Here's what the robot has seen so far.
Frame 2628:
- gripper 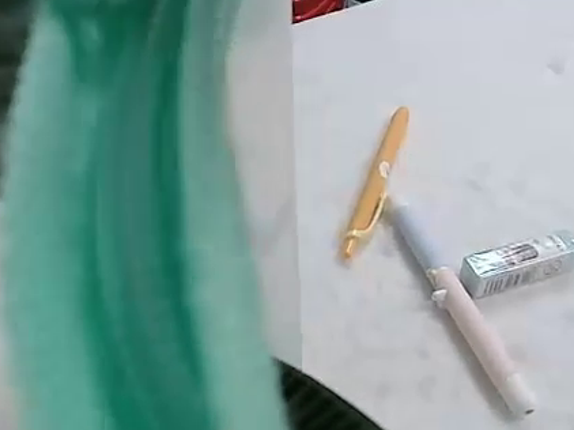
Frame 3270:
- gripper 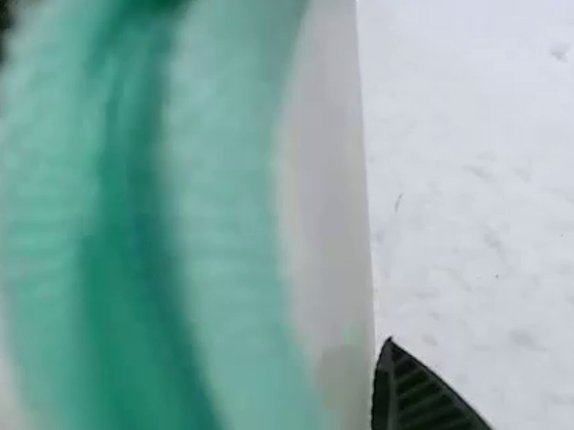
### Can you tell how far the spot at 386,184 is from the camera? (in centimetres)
36.9 centimeters

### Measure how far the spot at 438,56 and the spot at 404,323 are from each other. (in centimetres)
25.2 centimeters

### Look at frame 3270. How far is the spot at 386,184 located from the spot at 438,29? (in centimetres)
19.3 centimeters

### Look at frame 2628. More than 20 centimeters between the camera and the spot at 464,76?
Yes

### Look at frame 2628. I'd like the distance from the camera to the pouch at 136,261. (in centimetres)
13.1 centimeters

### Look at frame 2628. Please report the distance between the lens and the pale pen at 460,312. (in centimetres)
28.9 centimeters

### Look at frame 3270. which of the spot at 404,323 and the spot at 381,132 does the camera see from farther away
The spot at 381,132

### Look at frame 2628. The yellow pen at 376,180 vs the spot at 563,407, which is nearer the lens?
The spot at 563,407

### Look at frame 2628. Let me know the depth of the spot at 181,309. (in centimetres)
13.0 centimeters

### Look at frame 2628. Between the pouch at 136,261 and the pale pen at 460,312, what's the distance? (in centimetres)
19.8 centimeters

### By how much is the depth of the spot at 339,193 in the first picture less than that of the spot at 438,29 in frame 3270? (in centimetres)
13.3 centimeters

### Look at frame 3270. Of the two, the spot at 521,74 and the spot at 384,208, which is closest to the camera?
The spot at 384,208

